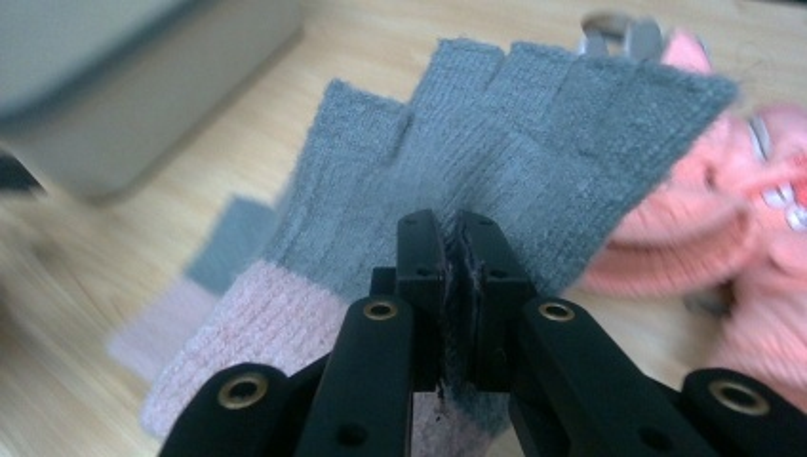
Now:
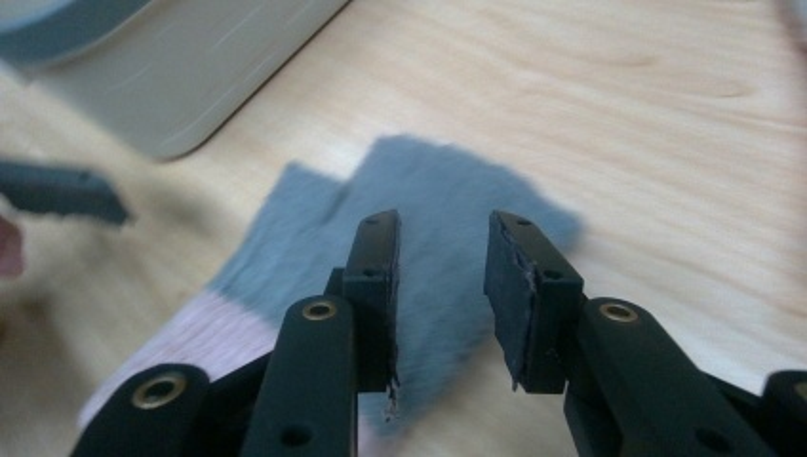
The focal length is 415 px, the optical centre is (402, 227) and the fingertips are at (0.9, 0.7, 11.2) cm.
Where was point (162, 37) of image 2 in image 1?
[101, 113]
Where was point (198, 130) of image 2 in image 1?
[127, 180]
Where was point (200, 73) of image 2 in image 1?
[129, 137]
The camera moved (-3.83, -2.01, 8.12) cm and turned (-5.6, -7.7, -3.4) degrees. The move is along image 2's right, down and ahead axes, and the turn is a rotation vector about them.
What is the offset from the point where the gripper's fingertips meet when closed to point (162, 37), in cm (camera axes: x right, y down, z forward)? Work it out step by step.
Same point in image 1: (101, 113)
Lens distortion: small
With the camera's turn undone = (101, 113) rotated by (5.6, 7.7, 3.4) degrees = (179, 64)
Shift in y = 64 - 37 = 27 px
Pixels from centre = 64 - 227 = -163 px
Depth = (focal length × move down - pixels from centre × move ahead) / shift = (415 × (-2.01) - (-163) × 8.12) / 27 = (-834.15 - (-1323.56)) / 27 = 489.41 / 27 = 18.1 cm
Right of the camera ≈ -10.6 cm
Down from the camera ≈ -8.4 cm
Offset = (right, down, depth) - fingertips = (-10.6, -8.4, 18.1) - (0.9, 0.7, 11.2) = (-11.5, -9.1, 6.9) cm
Would closing now pinch that exact spot? no
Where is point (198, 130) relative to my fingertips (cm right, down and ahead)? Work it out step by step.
Same point in image 1: (127, 180)
Lens distortion: small
With the camera's turn undone = (127, 180) rotated by (5.6, 7.7, 3.4) degrees = (201, 130)
Shift in x = 201 - 198 = 3 px, too small to triangulate
Depth by eye ≈ 22.1 cm
Right of the camera = (x - centre x) × depth / focal length = (198 - 402) × 22.1 / 415 = -10.9 cm
Down from the camera = (y - centre y) × depth / focal length = (130 - 227) × 22.1 / 415 = -5.2 cm
Offset = (right, down, depth) - fingertips = (-10.9, -5.2, 22.1) - (0.9, 0.7, 11.2) = (-11.8, -5.9, 10.9) cm
Would closing now pinch that exact spot? no
